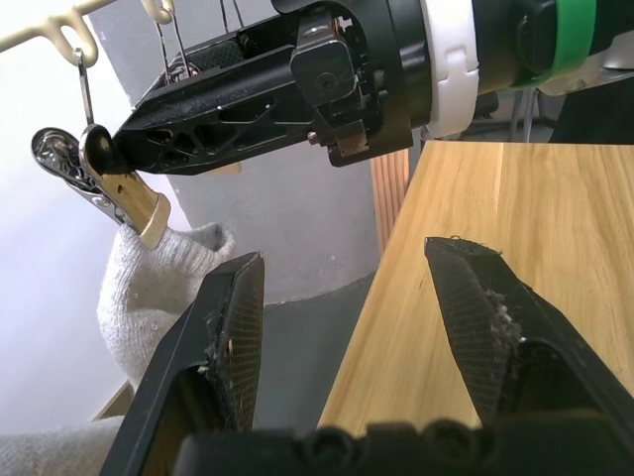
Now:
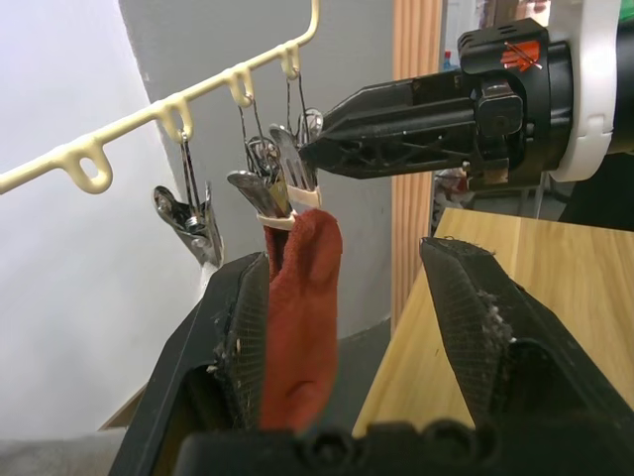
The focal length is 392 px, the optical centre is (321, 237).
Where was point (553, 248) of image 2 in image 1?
[536, 170]
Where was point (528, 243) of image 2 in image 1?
[511, 167]
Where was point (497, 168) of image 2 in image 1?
moved
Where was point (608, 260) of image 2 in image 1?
[593, 175]
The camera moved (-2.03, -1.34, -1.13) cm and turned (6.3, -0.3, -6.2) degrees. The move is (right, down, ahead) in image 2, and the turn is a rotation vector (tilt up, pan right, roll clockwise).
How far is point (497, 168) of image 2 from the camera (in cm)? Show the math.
In image 1: it moved, so can't triangulate
Estimated depth ≈ 14.3 cm
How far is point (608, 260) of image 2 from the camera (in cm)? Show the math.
In image 1: (593, 175)
Lens distortion: small
Without the rotation = (593, 175) rotated by (-6.3, 0.3, 6.2) degrees = (597, 248)
Disparity in y = 248 - 260 = -12 px
Pixels from centre = 248 - 237 = 11 px
Depth = (focal length × move down - pixels from centre × move ahead) / disparity = (392 × (-1.34) - 11 × (-1.13)) / (-12) = (-525.28 - (-12.43)) / (-12) = -512.85 / (-12) = 42.7 cm
